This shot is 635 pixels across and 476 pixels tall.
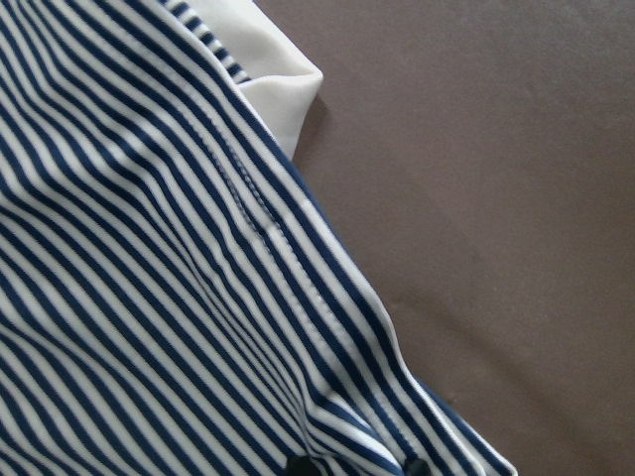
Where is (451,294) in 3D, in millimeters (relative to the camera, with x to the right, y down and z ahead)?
(45, 20, 155)

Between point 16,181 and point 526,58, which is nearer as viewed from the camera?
point 16,181

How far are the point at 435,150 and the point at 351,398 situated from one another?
8.8 centimetres

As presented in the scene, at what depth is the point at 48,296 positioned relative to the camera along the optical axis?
144 mm

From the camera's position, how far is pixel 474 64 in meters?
0.165

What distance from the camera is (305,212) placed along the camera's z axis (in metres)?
0.133

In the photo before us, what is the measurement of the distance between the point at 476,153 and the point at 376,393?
0.089 m

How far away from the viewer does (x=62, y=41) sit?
14.7 cm

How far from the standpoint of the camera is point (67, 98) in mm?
148

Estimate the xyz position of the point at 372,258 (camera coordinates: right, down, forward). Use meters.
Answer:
(0.018, 0.007, 0.157)

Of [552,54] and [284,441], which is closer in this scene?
[284,441]

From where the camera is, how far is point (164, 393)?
14.2 cm

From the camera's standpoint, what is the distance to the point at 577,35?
0.167 metres

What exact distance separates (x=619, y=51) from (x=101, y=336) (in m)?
0.204

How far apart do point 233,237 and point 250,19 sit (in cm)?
7.8

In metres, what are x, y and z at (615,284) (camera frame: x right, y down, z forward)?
(0.101, 0.016, 0.156)

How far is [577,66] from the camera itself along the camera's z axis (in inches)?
6.51

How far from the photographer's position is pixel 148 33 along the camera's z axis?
14.1cm

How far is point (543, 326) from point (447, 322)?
32 mm

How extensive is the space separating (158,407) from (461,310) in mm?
103
